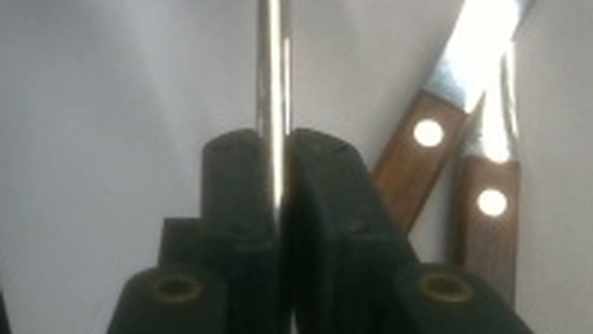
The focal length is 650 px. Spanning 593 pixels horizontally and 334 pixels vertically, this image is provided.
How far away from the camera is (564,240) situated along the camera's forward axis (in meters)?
0.161

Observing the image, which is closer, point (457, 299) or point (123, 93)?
point (457, 299)

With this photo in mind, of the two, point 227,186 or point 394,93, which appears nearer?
point 227,186

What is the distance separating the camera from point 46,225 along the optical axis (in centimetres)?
16.3

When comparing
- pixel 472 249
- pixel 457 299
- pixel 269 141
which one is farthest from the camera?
pixel 472 249

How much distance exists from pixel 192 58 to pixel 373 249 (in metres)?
0.108

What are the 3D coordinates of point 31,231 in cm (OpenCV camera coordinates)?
(-6.9, 1.7, 16.3)

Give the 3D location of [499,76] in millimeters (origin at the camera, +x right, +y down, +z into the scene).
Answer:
(47, -22, 160)

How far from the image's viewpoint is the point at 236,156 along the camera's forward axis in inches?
3.67

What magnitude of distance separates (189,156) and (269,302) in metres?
0.093

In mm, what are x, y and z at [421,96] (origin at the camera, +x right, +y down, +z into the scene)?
(29, -17, 155)

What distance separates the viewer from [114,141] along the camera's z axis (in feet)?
0.544

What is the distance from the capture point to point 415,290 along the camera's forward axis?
0.071m

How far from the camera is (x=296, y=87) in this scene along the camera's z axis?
0.548 ft

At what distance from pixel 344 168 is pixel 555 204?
8.9 centimetres

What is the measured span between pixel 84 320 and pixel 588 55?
14.1 centimetres

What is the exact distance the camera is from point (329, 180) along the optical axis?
8.7 cm

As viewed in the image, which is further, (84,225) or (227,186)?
(84,225)

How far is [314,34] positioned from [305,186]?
9.0 cm

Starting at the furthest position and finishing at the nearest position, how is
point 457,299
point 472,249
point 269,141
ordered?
1. point 472,249
2. point 269,141
3. point 457,299

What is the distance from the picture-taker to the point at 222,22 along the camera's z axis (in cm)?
17.0

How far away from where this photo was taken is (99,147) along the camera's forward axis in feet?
0.543
